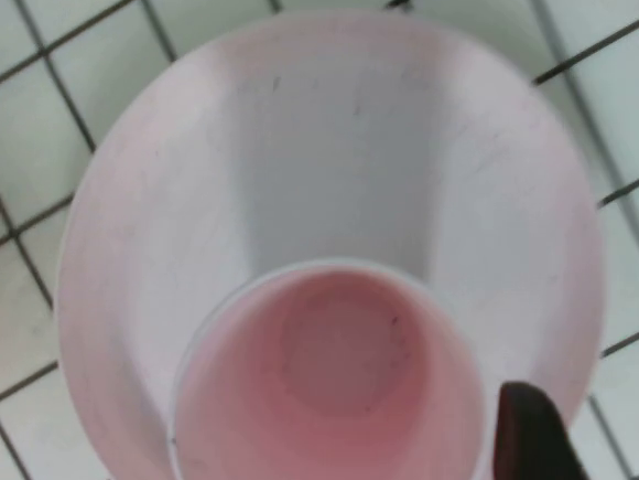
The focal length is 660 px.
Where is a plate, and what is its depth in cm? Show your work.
Position in the image: (332, 138)
Edge pixels: (58, 293), (586, 183)
Apparent span = √((586 - 58)² + (293 - 183)²) = 539 px
True span ≈ 21.4 cm
Distance = focal length · true span / apparent span = 660 · 21.4 / 539 = 26.2 cm
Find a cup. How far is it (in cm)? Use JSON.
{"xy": [332, 392], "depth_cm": 27.5}
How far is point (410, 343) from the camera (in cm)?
26.9
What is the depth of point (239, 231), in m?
0.28
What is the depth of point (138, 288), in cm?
27.8
